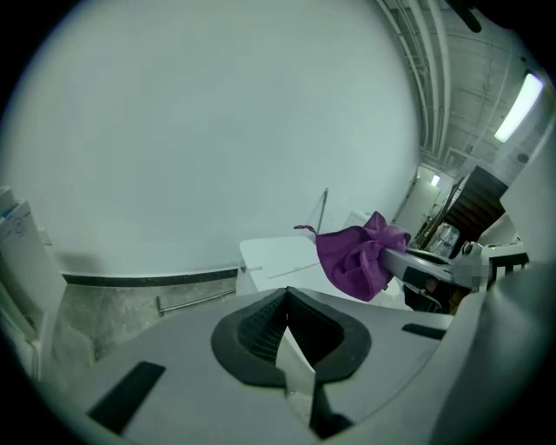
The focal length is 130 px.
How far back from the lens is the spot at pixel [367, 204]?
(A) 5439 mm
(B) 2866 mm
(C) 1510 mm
(C)
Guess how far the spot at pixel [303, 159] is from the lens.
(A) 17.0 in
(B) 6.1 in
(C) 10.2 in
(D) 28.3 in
(D)
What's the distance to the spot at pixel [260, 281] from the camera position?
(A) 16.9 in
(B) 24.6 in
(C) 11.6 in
(A)
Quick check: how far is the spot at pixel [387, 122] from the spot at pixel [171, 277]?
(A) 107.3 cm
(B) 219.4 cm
(B)
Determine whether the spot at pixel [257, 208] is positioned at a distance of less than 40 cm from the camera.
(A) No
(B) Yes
(A)
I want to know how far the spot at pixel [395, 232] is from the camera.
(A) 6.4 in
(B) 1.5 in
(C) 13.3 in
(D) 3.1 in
(A)
